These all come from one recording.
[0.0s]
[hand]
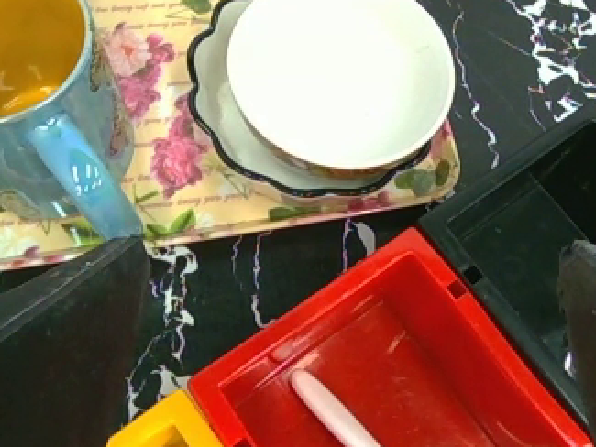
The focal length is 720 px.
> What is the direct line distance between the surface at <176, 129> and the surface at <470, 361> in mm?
208mm
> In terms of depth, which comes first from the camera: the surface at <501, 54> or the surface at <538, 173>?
the surface at <538, 173>
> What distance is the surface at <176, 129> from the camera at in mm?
415mm
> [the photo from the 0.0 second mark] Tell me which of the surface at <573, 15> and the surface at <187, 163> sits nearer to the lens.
the surface at <187, 163>
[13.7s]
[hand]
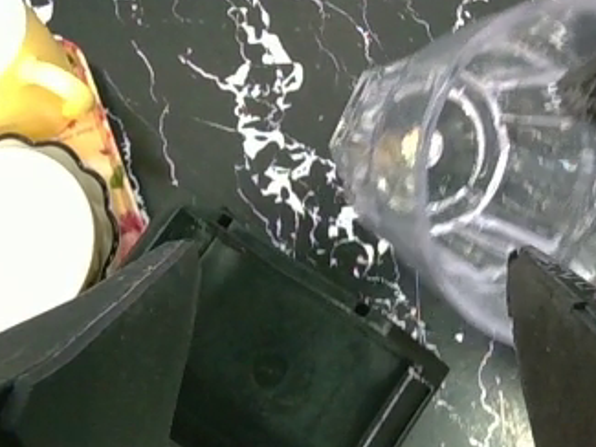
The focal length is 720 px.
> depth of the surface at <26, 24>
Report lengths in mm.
417mm
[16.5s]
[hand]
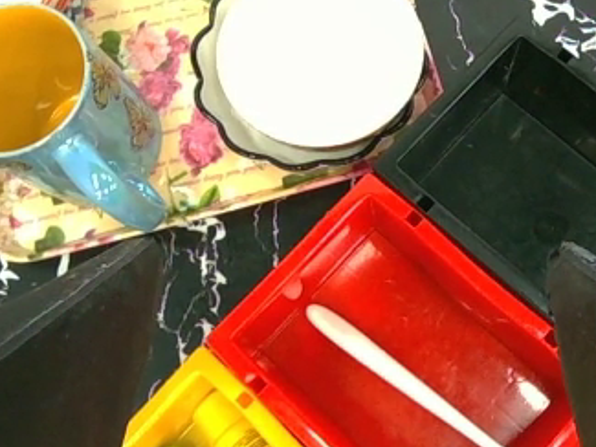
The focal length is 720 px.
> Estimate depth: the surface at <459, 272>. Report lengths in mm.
351mm
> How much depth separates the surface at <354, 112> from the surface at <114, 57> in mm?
109mm
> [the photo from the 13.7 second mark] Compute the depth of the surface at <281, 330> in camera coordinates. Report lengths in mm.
454mm
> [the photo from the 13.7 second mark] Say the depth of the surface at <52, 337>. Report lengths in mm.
95mm
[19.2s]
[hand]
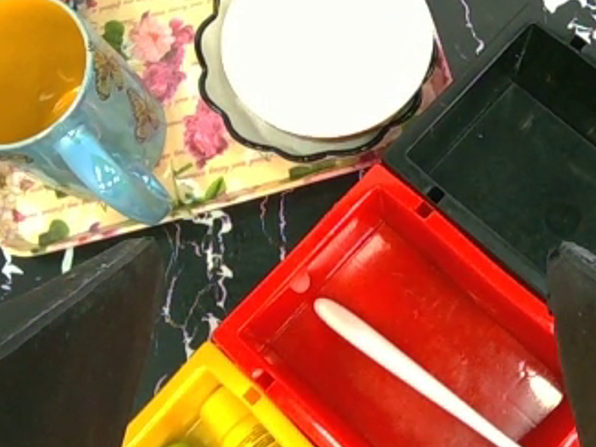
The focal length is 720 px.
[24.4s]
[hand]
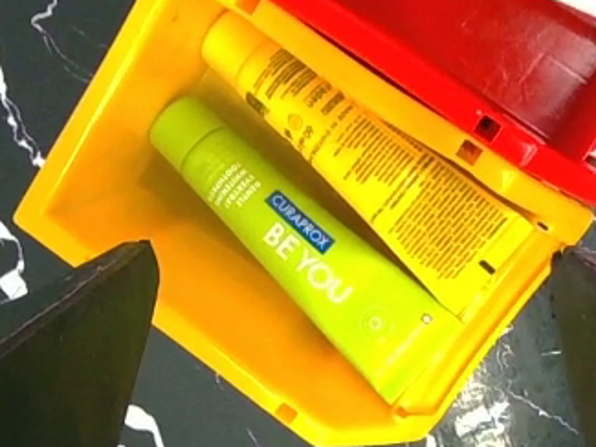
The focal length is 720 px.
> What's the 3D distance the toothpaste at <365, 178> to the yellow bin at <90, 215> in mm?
106mm
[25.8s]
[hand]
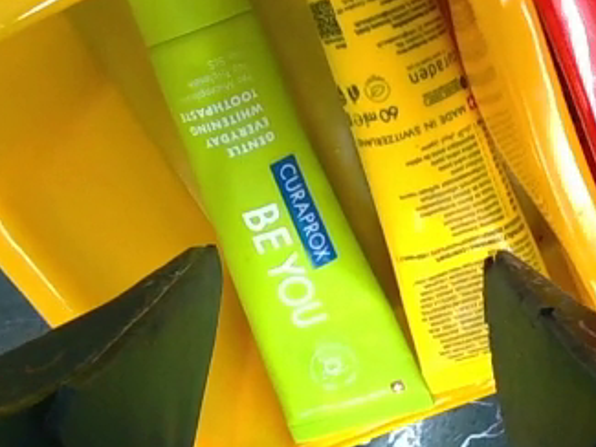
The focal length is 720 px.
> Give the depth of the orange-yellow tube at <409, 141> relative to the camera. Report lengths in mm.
176mm
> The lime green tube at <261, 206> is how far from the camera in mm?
187mm
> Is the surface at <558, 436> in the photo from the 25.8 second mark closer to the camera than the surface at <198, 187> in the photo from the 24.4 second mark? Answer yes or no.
yes
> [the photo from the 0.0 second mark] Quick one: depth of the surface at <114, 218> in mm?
313mm
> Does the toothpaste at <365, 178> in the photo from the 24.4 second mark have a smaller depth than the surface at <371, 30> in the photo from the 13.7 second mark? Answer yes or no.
yes
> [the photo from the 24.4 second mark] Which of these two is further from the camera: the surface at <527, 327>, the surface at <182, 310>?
the surface at <527, 327>
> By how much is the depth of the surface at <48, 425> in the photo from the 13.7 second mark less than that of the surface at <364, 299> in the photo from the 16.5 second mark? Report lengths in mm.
347mm
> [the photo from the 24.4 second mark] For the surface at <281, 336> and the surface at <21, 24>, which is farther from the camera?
the surface at <21, 24>
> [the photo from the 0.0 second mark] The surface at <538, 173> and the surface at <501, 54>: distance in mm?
104mm
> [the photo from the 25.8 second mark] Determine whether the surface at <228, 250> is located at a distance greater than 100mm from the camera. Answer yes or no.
yes
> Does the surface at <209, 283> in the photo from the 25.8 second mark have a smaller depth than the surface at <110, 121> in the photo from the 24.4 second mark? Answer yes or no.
yes
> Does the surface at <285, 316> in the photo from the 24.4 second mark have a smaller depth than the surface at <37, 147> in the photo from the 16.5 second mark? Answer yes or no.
yes
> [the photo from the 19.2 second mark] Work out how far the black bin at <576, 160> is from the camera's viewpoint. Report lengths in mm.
418mm
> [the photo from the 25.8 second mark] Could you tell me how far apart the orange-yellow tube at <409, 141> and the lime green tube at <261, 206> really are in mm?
42mm
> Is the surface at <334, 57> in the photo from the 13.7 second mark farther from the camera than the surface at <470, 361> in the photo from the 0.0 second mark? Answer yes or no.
yes
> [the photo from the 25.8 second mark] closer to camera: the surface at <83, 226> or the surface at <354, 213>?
the surface at <83, 226>
